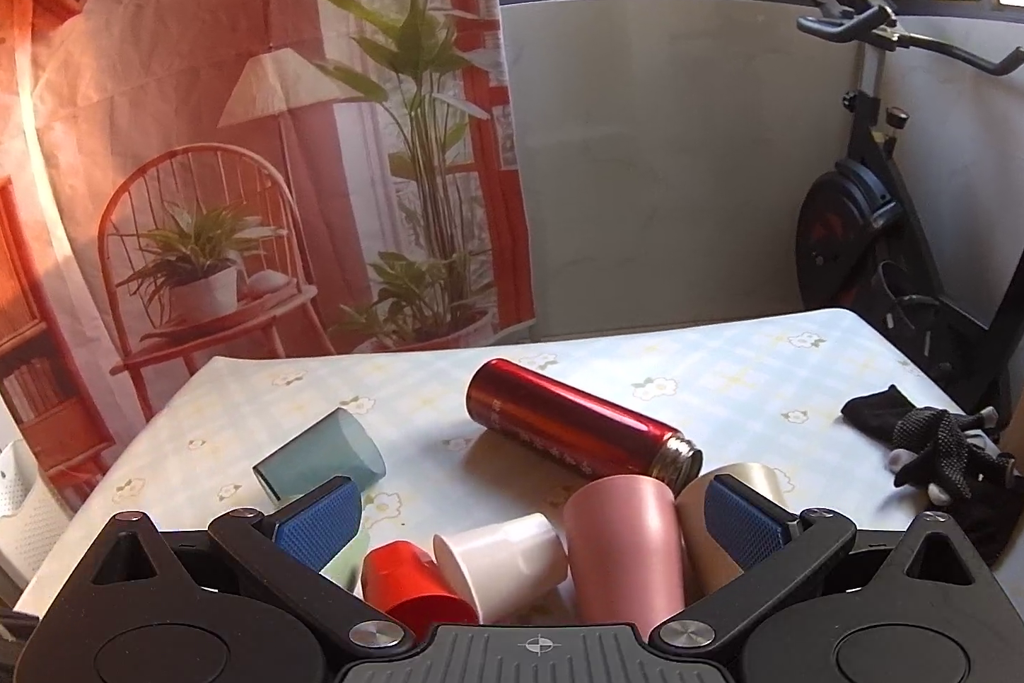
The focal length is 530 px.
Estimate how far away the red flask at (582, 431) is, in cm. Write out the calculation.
True span ≈ 5.5 cm
Endpoints: (569, 464), (596, 397)
Span in pixels = √((596 − 569)² + (464 − 397)²) = 72 px
Depth = focal length × true span ÷ span in pixels = 530 × 5.5 ÷ 72 = 40.5 cm
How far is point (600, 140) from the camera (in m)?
1.35
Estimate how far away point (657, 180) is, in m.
1.40
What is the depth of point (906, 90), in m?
1.02
